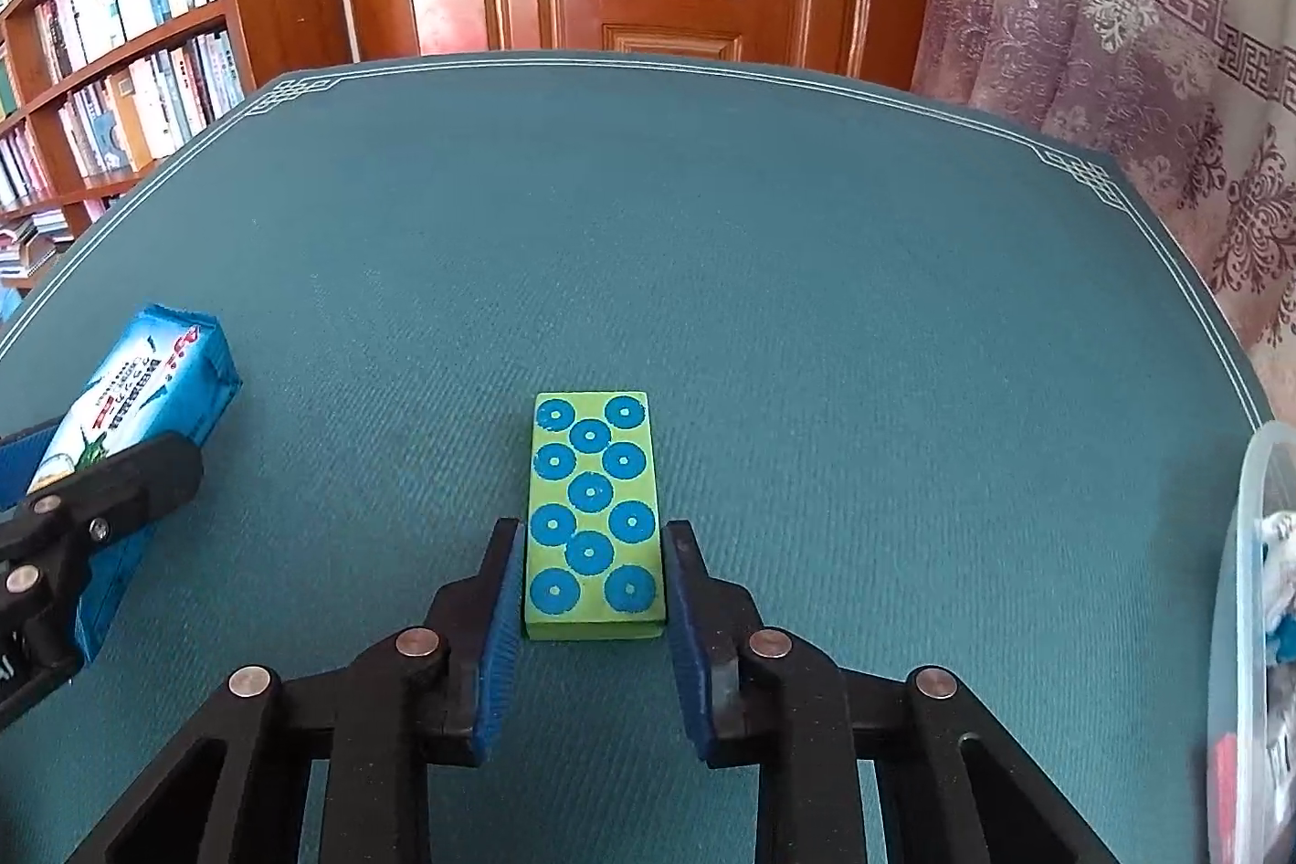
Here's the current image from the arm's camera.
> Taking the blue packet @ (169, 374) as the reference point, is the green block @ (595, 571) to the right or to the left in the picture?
right
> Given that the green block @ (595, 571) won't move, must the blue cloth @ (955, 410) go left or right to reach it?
left
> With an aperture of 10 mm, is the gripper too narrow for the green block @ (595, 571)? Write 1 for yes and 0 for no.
1
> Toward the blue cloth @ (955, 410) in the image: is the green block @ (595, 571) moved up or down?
up
